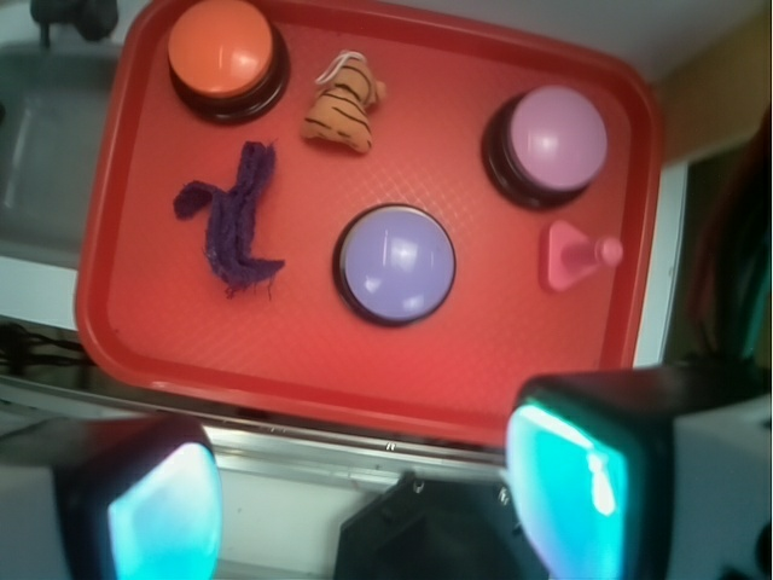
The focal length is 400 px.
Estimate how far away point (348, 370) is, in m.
0.287
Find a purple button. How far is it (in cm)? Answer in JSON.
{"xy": [395, 262], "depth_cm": 25.8}
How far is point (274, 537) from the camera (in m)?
0.282
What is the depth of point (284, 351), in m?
0.285
